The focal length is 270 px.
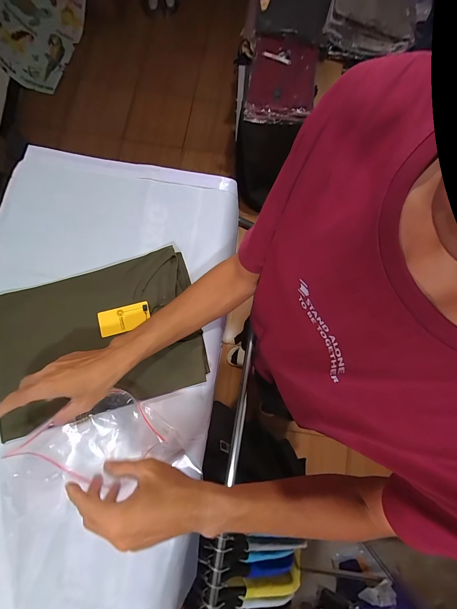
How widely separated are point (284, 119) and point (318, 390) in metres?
1.209

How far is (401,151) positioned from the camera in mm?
191

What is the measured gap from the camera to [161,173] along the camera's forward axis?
1.750ft

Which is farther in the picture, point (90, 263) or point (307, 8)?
point (307, 8)

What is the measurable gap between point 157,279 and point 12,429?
1.094 ft

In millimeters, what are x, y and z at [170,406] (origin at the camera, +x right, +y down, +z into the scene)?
(-96, 171, 452)

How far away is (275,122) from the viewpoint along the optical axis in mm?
1170

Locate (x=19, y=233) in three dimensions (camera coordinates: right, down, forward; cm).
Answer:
(-39.8, -13.6, 51.6)

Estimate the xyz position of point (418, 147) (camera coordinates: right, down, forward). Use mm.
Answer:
(129, -106, 183)

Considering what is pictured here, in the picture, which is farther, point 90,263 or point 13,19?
point 13,19

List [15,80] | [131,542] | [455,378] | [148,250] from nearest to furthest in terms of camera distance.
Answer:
[455,378] → [131,542] → [148,250] → [15,80]

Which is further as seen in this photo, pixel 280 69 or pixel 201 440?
pixel 280 69

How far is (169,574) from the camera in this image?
44.3cm

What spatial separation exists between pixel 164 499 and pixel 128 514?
38mm

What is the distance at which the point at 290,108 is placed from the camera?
3.715ft

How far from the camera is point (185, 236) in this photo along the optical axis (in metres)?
0.525

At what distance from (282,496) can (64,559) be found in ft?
1.201

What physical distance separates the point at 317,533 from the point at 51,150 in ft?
2.527

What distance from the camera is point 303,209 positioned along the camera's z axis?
0.873 feet

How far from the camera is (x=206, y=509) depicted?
0.307m

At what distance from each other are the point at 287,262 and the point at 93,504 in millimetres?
348

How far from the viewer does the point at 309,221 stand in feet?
0.851

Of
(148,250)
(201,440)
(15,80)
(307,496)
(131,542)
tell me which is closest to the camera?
(131,542)
